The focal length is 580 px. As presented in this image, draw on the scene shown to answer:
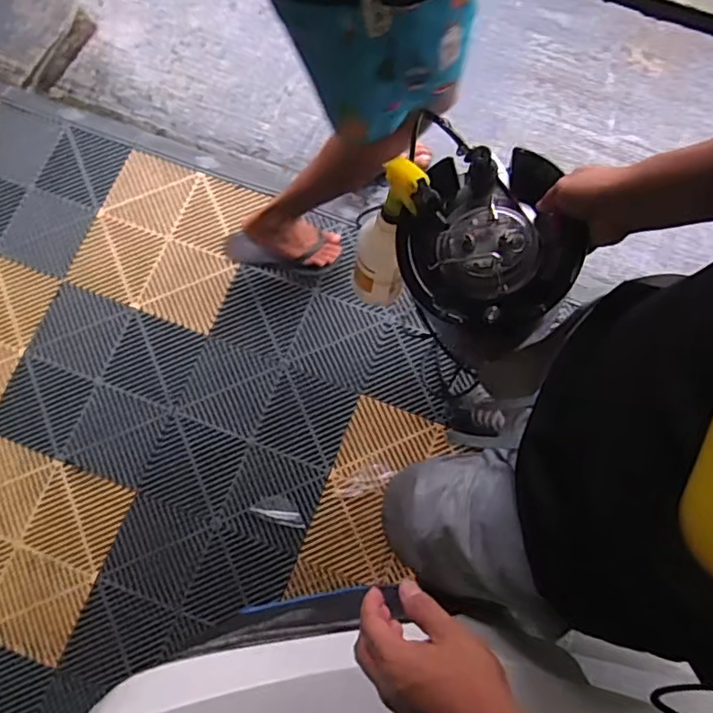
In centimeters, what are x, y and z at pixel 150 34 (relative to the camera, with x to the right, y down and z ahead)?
(-57.5, -89.7, 161.6)

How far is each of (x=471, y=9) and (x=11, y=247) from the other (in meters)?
1.21

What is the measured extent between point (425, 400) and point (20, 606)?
3.147ft

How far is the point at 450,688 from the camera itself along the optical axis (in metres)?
0.37

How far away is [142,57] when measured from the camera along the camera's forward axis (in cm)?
158.2

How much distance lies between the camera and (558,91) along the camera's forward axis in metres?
1.58

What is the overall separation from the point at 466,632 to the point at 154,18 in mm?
1811

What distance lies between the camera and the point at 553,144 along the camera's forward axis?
1533 mm

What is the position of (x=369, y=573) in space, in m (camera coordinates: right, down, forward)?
(0.028, 0.462, 1.234)

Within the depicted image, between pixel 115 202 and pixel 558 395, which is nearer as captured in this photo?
pixel 558 395

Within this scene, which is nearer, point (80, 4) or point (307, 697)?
point (307, 697)

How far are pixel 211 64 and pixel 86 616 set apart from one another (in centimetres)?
139.8

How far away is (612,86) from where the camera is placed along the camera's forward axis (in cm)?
158.2

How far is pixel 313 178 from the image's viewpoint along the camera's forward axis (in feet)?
3.44

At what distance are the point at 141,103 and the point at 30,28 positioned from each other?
398 millimetres

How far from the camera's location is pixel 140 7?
64.81 inches

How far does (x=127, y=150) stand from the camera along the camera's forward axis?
1.47 m

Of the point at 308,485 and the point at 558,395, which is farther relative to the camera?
the point at 308,485

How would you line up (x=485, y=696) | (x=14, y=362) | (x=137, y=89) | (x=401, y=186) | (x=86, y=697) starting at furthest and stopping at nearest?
(x=137, y=89), (x=14, y=362), (x=86, y=697), (x=401, y=186), (x=485, y=696)

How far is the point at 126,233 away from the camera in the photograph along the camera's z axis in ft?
4.64

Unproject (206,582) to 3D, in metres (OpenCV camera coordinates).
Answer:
(-0.319, 0.481, 1.233)

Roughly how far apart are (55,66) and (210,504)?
4.147ft

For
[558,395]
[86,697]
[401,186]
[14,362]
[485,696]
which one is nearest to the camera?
[485,696]
